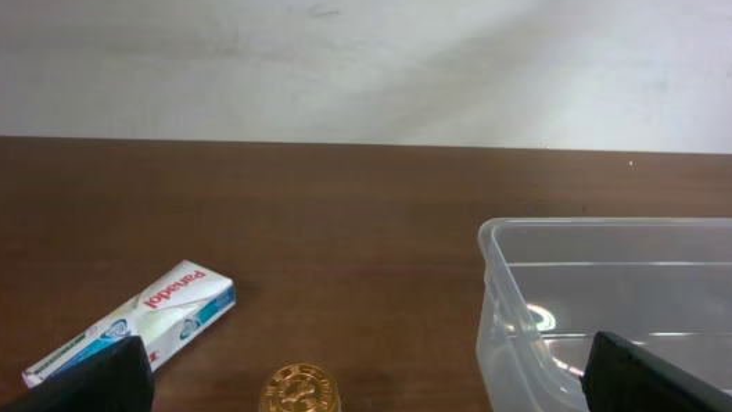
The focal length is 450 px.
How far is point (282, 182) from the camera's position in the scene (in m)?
0.537

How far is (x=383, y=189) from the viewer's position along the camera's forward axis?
0.531 metres

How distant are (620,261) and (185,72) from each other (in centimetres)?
55.0

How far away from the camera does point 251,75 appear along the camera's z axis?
0.599m

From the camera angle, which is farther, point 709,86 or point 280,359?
point 709,86

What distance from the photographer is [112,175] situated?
540 mm

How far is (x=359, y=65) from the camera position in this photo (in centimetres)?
59.4

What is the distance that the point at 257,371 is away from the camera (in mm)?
300

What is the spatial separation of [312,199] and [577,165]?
367mm

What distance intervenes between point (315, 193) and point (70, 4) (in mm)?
389

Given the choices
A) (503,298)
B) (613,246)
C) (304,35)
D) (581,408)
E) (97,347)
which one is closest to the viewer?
(581,408)

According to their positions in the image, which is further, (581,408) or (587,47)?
(587,47)

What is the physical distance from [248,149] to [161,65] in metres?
0.154

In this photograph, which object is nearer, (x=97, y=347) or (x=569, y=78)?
(x=97, y=347)

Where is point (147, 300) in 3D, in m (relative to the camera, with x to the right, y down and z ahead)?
(-0.148, 0.064, 0.308)

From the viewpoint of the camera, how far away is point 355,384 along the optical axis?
0.293m

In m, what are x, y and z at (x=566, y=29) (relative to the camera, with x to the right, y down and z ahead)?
(0.260, -0.228, 0.572)

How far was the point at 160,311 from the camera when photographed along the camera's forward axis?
0.997 ft

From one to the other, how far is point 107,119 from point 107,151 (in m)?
0.061

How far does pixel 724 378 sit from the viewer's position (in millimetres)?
299

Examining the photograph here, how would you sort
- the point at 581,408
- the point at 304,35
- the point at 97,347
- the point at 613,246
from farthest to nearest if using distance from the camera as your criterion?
the point at 304,35, the point at 613,246, the point at 97,347, the point at 581,408

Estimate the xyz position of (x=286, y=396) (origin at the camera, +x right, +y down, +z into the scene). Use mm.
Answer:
(-40, 95, 226)

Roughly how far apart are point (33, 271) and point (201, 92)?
0.314m
